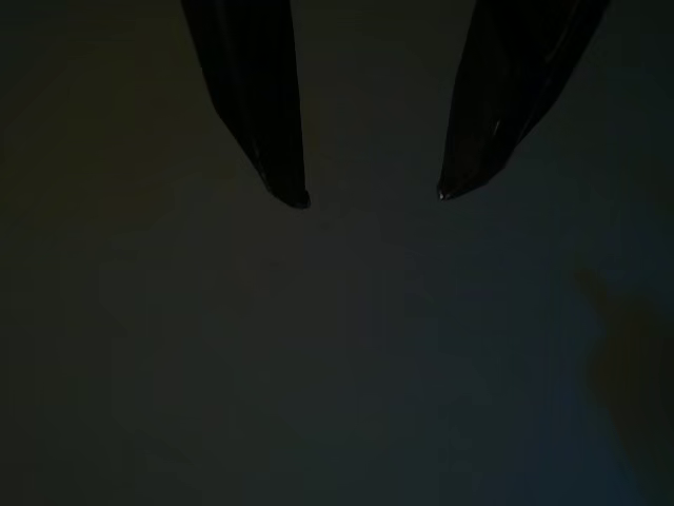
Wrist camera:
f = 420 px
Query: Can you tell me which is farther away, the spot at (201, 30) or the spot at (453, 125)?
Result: The spot at (453, 125)
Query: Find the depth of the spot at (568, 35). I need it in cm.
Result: 6.1 cm
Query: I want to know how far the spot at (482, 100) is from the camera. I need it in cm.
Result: 7.8 cm
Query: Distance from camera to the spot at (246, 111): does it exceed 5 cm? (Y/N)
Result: Y
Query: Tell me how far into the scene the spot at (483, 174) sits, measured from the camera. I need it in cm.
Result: 8.5 cm
